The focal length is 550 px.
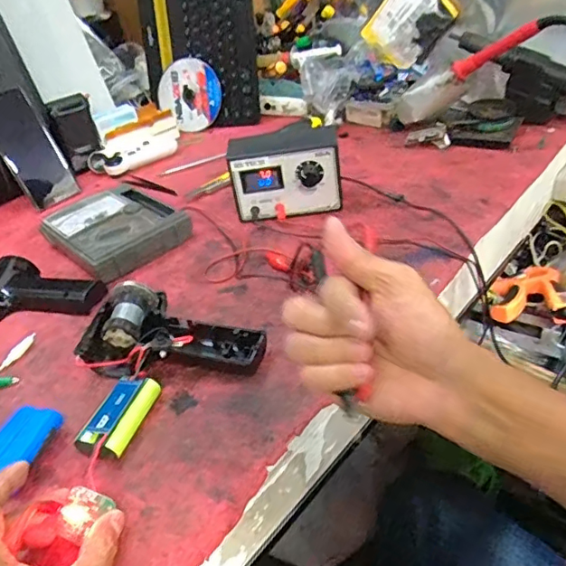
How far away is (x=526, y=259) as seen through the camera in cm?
74.5

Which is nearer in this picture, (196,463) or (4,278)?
(196,463)

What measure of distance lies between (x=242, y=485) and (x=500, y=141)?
0.558 meters

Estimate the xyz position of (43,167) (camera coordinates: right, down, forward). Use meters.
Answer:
(-0.334, -0.161, 0.762)

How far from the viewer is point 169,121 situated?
2.862ft

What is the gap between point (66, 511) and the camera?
328mm

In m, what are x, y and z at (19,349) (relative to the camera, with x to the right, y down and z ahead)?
(-0.240, 0.061, 0.497)

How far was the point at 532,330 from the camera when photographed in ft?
2.042

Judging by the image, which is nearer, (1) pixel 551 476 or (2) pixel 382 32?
(1) pixel 551 476

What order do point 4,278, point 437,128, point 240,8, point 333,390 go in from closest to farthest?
point 333,390
point 4,278
point 437,128
point 240,8

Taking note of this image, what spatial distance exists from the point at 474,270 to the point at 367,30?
526 mm

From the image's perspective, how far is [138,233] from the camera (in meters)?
0.577

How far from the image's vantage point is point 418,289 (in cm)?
30.3

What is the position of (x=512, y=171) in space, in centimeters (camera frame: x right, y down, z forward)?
(27.4, -13.4, 65.2)

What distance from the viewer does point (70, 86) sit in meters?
0.841

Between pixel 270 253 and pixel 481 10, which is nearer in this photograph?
pixel 270 253

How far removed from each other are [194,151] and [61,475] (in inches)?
21.63

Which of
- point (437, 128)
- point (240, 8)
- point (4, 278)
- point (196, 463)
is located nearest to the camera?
point (196, 463)

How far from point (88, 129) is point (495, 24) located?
24.00 inches

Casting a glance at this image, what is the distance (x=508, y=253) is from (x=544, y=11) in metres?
0.329

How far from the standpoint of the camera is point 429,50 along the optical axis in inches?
31.76

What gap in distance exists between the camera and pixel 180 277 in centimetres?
56.4

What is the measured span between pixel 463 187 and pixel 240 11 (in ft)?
1.474
